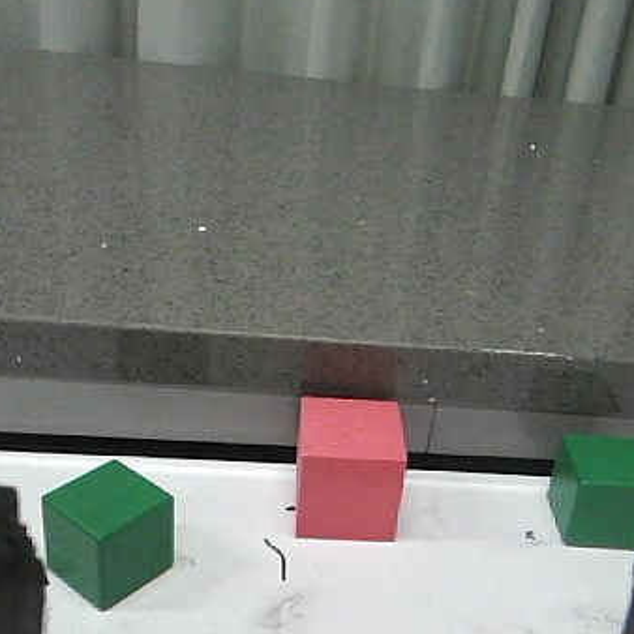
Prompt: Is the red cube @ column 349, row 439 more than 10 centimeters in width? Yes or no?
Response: No

